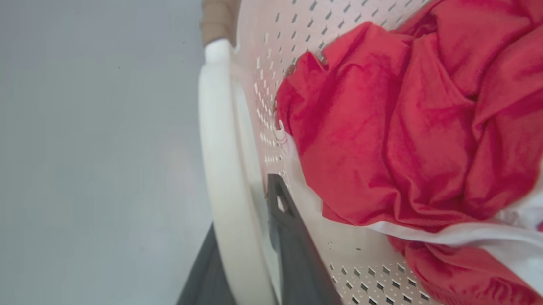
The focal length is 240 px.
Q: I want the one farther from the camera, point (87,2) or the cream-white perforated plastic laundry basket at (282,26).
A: The more distant is point (87,2).
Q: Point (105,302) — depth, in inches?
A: Depth: 8.7 inches.
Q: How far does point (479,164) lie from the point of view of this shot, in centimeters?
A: Estimated at 14.8 centimeters.
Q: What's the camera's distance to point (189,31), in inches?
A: About 7.9 inches.
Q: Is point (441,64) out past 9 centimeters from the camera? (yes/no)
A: yes
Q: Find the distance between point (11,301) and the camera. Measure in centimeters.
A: 21.7 centimeters or so.
